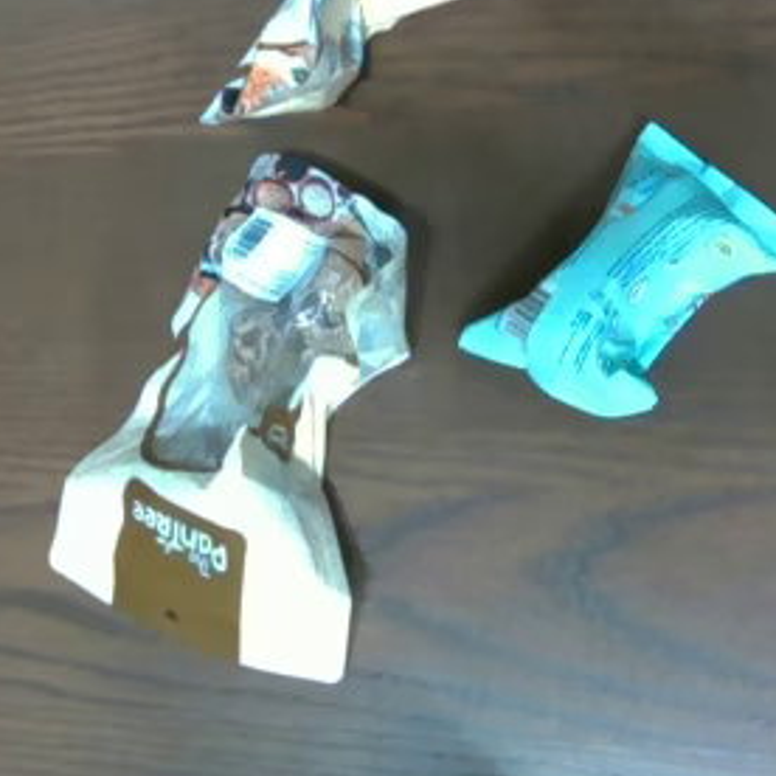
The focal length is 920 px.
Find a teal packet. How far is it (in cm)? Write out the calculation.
Position in the image: (687, 237)
Edge pixels: (550, 396), (738, 187)
Size in the image = √((738 − 550)² + (396 − 187)²) = 281 px
True size ≈ 11.4 cm
Distance from the camera = focal length × true size / size in the image = 920 × 11.4 / 281 = 37.3 cm
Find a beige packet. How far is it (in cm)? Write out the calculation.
Position in the image: (195, 532)
Edge pixels: (191, 641), (288, 156)
Size in the image = √((288 − 191)² + (641 − 156)²) = 495 px
True size ≈ 22.1 cm
Distance from the camera = focal length × true size / size in the image = 920 × 22.1 / 495 = 41.1 cm
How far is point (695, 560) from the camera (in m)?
0.352
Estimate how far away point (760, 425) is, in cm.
35.9
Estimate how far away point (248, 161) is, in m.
0.470
